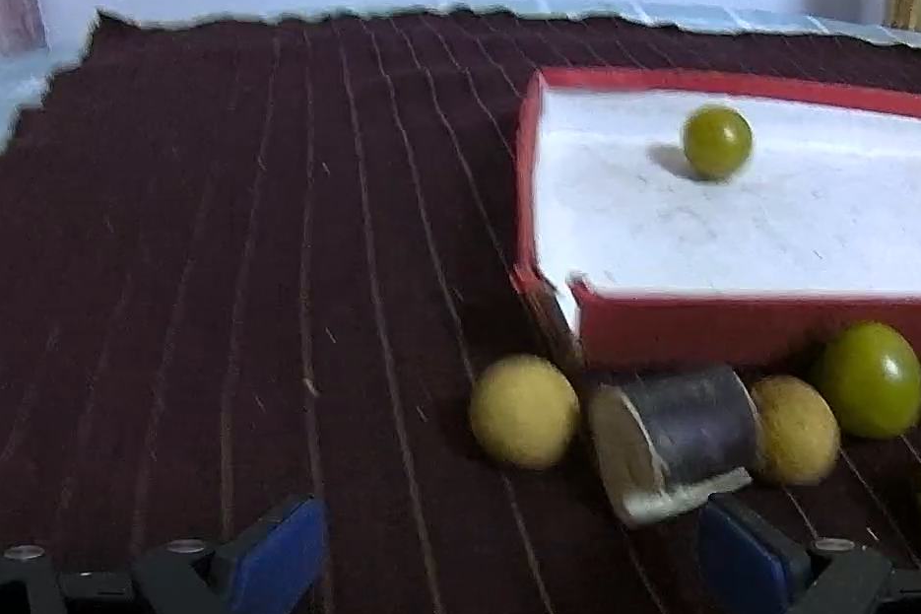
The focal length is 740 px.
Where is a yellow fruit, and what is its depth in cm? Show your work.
Position in the image: (521, 404)
Edge pixels: (511, 464), (537, 356)
Size in pixels = sqrt((537 - 511)^2 + (464 - 356)^2) = 111 px
True size ≈ 2.9 cm
Depth = focal length * true size / size in pixels = 740 * 2.9 / 111 = 19.3 cm
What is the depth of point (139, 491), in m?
0.180
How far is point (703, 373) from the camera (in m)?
0.180
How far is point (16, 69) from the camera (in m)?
0.564
